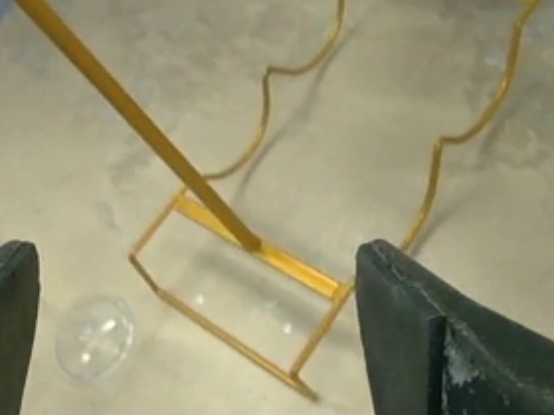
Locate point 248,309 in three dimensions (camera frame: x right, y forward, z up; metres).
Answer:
(-0.020, 0.531, -0.069)

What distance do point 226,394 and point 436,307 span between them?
16.35 inches

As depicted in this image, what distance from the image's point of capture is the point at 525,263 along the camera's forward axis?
477 millimetres

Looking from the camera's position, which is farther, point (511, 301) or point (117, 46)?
point (117, 46)

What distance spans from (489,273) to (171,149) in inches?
8.25

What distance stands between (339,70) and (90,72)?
0.946ft

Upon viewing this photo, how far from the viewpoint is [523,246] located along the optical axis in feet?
1.585

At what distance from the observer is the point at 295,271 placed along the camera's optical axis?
1.546 feet

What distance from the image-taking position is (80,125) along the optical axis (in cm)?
68.6

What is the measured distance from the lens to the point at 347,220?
1.759ft

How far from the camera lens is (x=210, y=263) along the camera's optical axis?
0.559 m

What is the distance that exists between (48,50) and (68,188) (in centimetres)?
18.4

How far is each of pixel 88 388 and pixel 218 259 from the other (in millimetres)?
130

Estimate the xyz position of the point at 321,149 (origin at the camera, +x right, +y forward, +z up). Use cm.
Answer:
(3.1, 57.2, 4.3)

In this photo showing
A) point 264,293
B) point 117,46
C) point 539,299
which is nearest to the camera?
point 539,299

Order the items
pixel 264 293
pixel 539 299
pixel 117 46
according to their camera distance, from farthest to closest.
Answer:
pixel 117 46, pixel 264 293, pixel 539 299

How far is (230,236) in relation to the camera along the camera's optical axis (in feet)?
1.659

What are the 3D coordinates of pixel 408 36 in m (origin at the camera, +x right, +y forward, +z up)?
(0.098, 0.593, 0.129)

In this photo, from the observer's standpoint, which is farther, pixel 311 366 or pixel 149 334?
pixel 149 334

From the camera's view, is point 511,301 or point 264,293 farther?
point 264,293

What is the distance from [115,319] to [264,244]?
0.144 metres

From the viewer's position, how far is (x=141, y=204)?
613mm

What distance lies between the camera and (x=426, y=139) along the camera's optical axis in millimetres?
545
